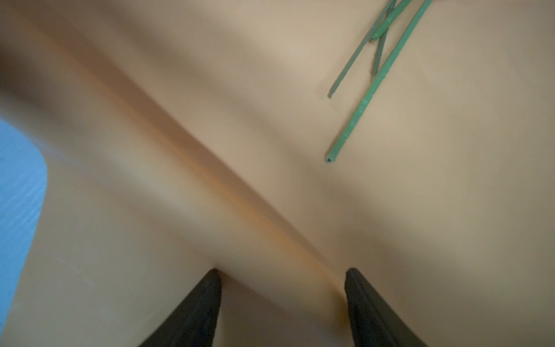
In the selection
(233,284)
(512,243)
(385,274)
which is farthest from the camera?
(512,243)

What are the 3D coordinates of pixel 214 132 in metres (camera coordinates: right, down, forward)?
(-0.041, -0.020, 0.114)

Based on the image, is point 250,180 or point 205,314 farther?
point 250,180

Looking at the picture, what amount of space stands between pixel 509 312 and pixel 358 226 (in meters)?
0.120

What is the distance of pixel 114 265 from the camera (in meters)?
0.095

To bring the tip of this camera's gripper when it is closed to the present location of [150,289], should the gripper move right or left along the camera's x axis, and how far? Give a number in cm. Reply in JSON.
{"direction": "left", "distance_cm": 6.5}

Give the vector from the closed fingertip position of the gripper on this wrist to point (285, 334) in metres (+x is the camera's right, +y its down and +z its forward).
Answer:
(0.002, 0.031, 0.007)

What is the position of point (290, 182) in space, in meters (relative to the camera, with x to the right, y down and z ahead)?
(0.005, 0.008, 0.117)

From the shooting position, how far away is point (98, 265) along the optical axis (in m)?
0.094

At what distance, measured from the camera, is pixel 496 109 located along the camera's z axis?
0.521ft

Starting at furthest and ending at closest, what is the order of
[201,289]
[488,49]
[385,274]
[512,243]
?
[488,49] → [512,243] → [385,274] → [201,289]

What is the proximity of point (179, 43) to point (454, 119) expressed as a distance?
201mm

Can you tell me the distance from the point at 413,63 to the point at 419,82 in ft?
0.051

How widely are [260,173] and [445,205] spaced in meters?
0.129

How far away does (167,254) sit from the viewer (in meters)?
0.100

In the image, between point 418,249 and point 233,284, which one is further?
point 418,249

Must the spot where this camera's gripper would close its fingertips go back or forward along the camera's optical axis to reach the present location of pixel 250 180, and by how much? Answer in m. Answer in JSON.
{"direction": "forward", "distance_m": 0.019}

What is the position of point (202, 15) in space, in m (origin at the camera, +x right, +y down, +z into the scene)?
(-0.052, -0.093, 0.125)

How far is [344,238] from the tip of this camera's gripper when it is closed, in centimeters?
4.7

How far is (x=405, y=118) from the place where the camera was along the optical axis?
141mm

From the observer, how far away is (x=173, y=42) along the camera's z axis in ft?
0.389

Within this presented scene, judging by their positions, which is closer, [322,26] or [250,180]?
[250,180]

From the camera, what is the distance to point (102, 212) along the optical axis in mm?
98

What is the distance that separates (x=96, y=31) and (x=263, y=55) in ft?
0.317

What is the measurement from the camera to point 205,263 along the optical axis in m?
0.103

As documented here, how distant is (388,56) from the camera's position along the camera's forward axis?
0.465 feet

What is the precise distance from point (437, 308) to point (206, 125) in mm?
177
